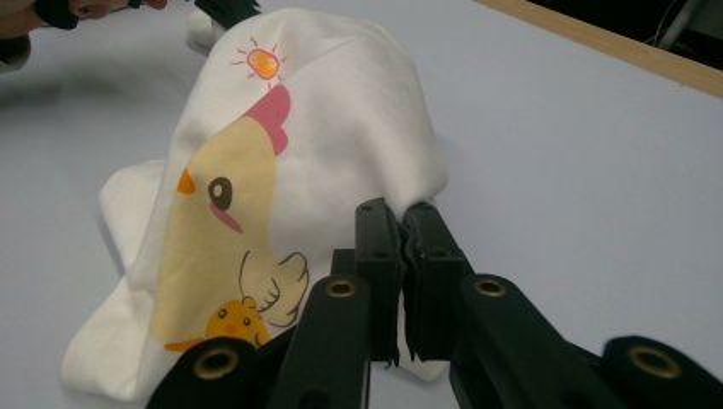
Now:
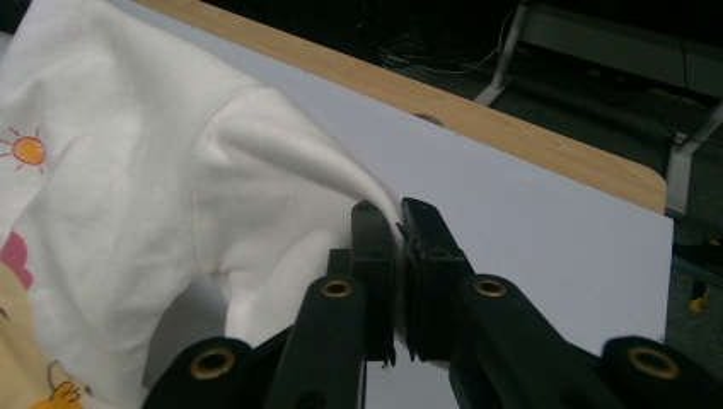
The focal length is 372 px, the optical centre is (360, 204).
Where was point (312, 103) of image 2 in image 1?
[499, 36]
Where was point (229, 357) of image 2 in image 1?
on the gripper
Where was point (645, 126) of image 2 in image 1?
out of view
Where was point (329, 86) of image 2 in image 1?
[517, 22]
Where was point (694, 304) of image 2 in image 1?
out of view
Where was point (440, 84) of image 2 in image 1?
hidden
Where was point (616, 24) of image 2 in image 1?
out of view
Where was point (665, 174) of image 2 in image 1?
out of view
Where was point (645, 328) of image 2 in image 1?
out of view
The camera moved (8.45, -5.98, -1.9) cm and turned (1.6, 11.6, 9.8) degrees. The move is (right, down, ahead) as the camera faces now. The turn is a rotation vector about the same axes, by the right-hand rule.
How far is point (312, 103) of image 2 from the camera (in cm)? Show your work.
In image 1: (499, 36)
Lens distortion: small
Corrected for the turn = (499, 36) rotated by (-1.6, -11.6, -9.8) degrees = (390, 42)
Disparity in x = 390 - 312 = 78 px
Pixels from centre = 390 - 360 = 30 px
Depth = (focal length × move right - pixels from centre × move ahead) / disparity = (372 × 8.45 - 30 × (-1.9)) / 78 = (3143.4 - (-57)) / 78 = 3200.4 / 78 = 41.0 cm
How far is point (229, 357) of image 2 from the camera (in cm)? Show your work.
In image 1: it moves with the camera, so can't triangulate
Depth by eye ≈ 5.7 cm
